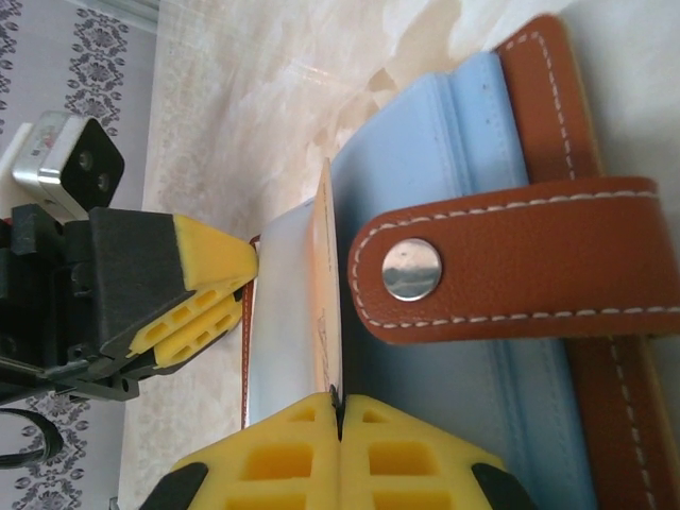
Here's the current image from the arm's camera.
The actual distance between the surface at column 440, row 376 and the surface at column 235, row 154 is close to 8.2 inches.
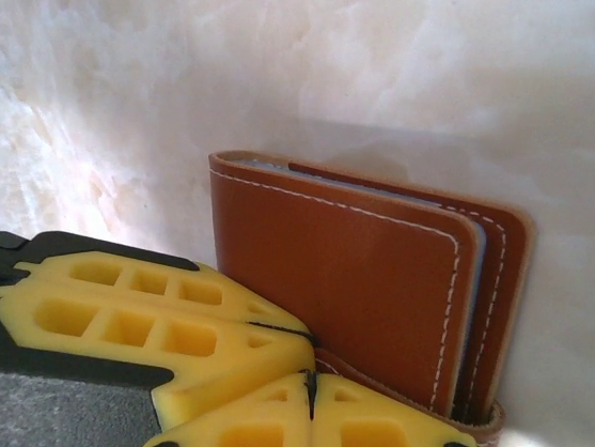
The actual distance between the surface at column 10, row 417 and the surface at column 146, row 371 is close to 0.8 inches.
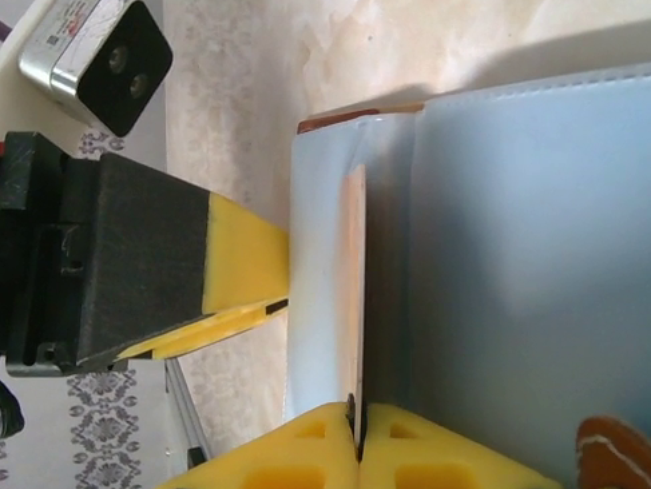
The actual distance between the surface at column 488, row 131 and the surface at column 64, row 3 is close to 6.2 inches.
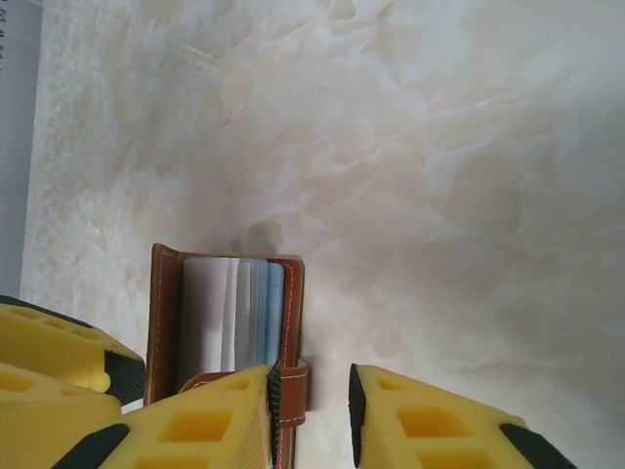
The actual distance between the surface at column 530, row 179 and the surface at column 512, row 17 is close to 1.9 inches.
